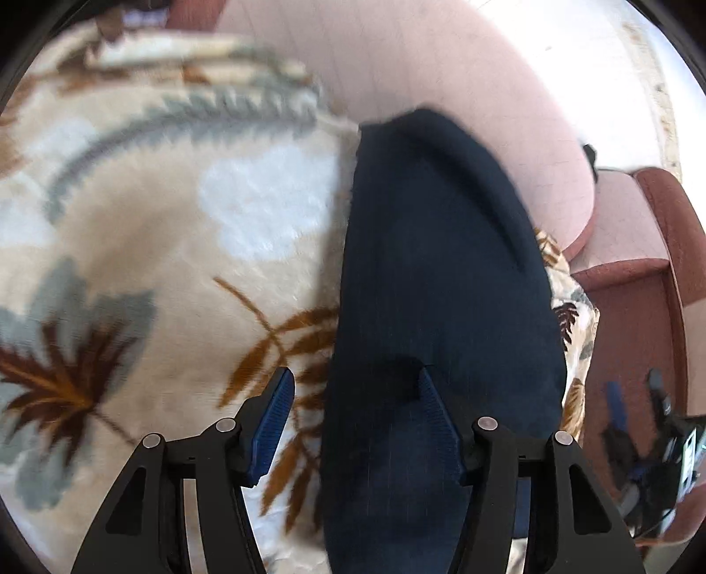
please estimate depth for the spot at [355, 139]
21.7 centimeters.
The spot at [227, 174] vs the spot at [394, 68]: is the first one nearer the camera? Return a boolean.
True
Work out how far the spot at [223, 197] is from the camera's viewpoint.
13.4 centimeters.
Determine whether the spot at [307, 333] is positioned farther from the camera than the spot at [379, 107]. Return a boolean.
False
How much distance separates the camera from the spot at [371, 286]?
14.3 centimeters.
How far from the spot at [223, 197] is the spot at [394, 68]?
19.0 centimeters.
